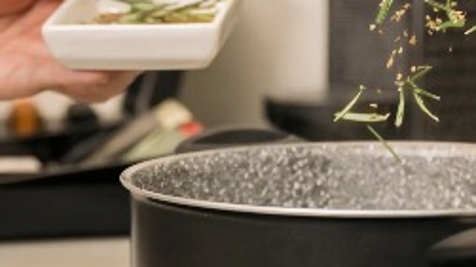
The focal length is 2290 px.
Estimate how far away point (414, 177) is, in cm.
111.3
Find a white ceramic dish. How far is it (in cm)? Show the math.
Pixel: (141, 38)
Endpoints: (44, 38), (234, 17)
Span in pixels = √((234 − 44)² + (38 − 17)²) = 191 px
Real span ≈ 10.3 cm
Depth = focal length × real span ÷ span in pixels = 2290 × 10.3 ÷ 191 = 123.5 cm
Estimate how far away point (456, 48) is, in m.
1.496
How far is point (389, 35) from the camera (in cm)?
147.1
